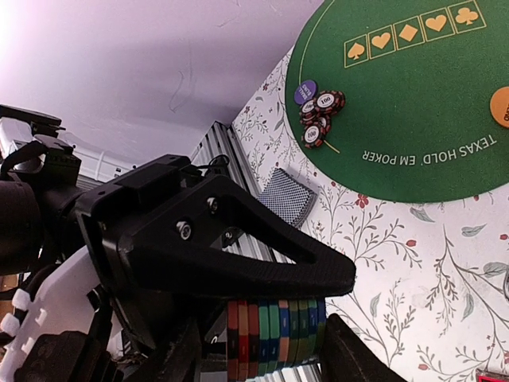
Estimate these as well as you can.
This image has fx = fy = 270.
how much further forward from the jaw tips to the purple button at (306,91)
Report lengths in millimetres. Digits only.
388
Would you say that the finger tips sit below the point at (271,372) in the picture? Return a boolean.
false
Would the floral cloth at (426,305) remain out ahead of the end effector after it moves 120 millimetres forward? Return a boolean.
false
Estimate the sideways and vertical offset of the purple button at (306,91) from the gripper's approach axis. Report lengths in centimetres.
right: 8.4 and up: 5.4
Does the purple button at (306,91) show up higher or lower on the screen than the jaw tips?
higher
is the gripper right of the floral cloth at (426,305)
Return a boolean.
false
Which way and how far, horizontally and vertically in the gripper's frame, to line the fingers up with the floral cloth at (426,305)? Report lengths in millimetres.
right: 169 and down: 110
